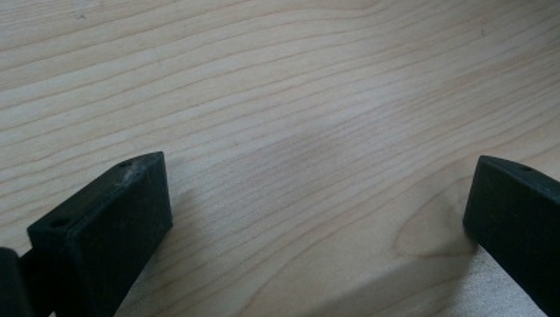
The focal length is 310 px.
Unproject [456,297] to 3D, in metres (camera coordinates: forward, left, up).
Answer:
(0.085, -0.049, -0.039)

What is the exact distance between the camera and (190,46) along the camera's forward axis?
0.125 m

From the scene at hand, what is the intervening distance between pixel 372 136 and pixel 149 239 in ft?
0.248

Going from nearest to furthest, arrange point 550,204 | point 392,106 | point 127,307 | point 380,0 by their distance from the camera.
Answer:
point 550,204 → point 127,307 → point 392,106 → point 380,0

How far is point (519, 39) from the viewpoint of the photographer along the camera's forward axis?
0.407 ft

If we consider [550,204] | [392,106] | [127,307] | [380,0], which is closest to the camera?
[550,204]

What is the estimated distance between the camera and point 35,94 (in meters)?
0.116

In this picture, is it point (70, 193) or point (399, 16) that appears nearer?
point (70, 193)

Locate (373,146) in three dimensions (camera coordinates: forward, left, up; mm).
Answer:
(105, -32, 4)

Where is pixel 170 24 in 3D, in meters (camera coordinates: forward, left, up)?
(0.129, 0.046, 0.056)

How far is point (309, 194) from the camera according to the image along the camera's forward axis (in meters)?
0.098

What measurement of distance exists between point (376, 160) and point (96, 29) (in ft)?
0.409

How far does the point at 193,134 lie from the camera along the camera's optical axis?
108mm

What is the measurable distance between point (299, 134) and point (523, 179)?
0.063 metres

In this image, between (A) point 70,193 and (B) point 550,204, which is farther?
(A) point 70,193

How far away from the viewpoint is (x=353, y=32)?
0.416 ft

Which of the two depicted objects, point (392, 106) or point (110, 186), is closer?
point (110, 186)

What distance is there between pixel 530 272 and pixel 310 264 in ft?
0.170

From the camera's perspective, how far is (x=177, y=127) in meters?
0.109

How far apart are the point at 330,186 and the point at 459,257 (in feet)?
0.140

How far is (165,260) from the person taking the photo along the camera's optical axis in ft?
0.297

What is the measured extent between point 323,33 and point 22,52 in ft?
0.398

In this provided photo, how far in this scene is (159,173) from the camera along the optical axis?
7.9 cm
